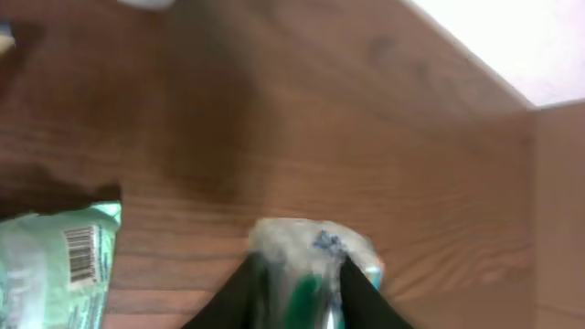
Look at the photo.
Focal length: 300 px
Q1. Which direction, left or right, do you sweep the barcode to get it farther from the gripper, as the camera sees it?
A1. left

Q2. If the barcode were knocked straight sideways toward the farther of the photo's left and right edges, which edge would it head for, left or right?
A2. right

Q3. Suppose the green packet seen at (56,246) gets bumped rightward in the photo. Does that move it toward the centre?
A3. yes

